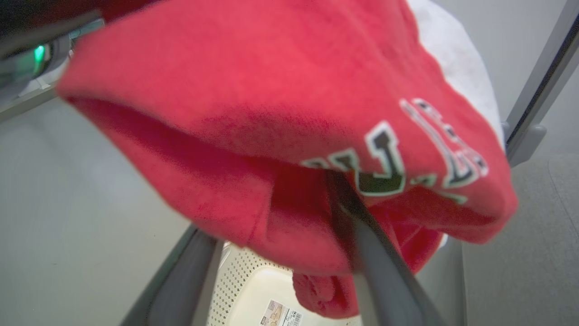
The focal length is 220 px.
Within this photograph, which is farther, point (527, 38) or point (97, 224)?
point (97, 224)

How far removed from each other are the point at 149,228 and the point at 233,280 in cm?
40.3

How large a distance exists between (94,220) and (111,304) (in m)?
0.365

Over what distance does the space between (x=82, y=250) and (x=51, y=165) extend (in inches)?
29.35

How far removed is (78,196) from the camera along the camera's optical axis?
0.886 m

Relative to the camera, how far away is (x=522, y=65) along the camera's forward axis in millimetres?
450

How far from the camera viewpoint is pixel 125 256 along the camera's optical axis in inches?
25.69

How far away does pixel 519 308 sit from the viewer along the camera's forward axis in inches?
9.57

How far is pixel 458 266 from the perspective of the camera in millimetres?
524

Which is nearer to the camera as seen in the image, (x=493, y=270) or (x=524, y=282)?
(x=524, y=282)

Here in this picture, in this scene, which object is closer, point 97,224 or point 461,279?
point 461,279

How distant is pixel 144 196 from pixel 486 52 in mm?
1120

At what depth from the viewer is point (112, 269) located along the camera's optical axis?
624 mm

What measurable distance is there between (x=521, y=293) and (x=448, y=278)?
29.9 cm

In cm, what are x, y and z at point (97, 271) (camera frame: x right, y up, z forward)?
(-56.2, -32.4, 62.2)

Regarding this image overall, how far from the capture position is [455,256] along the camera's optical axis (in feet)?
1.774

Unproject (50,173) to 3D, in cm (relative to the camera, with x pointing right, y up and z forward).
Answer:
(-118.2, -5.7, 104.1)

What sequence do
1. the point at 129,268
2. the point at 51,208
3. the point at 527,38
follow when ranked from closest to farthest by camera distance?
the point at 527,38 → the point at 129,268 → the point at 51,208

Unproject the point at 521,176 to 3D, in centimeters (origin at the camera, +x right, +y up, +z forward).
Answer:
(38.1, -2.3, 33.9)

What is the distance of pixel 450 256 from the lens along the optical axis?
54.5 cm

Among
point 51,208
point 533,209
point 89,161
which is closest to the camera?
point 533,209

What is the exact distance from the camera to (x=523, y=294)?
246 millimetres

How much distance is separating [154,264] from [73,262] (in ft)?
1.015
